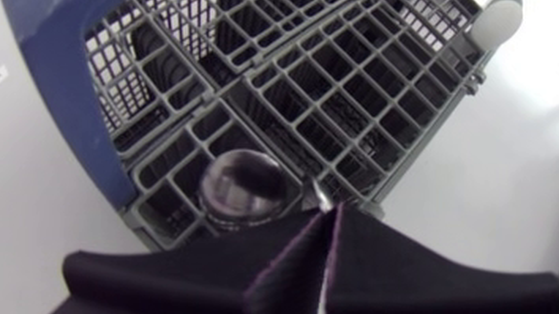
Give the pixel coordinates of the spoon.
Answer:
[240, 183]

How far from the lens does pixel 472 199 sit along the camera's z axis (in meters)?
0.28

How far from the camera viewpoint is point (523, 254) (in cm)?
26.8

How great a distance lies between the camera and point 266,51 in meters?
0.15

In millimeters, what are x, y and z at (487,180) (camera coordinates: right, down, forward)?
(186, 25, 285)

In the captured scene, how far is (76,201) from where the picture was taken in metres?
0.23

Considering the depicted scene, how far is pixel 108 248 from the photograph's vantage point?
0.22 metres

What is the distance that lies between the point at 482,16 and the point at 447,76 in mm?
44

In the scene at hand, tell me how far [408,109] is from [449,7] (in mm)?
79

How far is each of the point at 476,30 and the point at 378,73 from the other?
0.07 meters

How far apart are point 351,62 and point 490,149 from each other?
223mm

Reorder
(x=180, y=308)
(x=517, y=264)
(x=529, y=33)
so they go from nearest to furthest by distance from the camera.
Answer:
(x=180, y=308)
(x=517, y=264)
(x=529, y=33)

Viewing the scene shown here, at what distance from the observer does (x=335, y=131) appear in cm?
14.3

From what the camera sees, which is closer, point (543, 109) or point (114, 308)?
point (114, 308)

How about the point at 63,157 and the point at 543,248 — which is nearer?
the point at 63,157

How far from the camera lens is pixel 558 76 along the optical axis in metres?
0.36

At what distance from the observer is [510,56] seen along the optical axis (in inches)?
13.61

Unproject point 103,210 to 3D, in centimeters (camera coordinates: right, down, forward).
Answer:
(-12.4, 3.9, 22.8)
